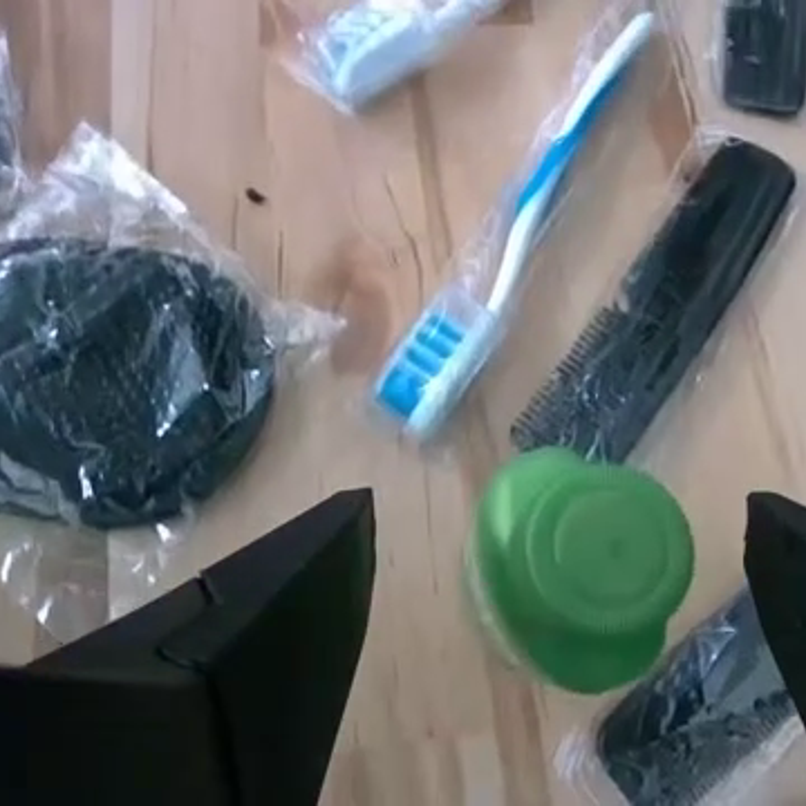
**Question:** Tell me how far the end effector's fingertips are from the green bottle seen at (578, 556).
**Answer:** 17 millimeters

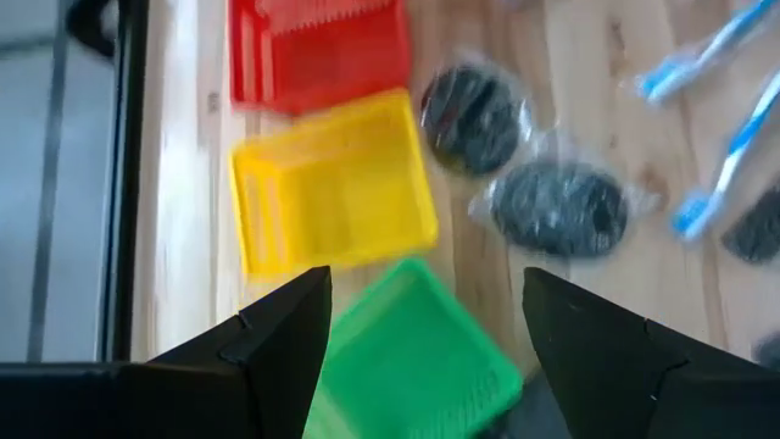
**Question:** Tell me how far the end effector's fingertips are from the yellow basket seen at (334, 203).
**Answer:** 250 millimeters

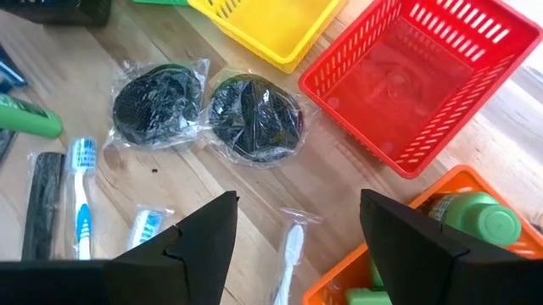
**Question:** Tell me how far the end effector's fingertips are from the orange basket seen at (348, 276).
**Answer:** 160 millimeters

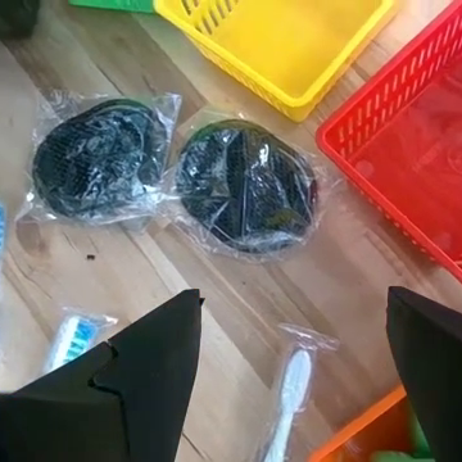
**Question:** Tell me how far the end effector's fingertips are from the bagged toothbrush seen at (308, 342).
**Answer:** 152 millimeters

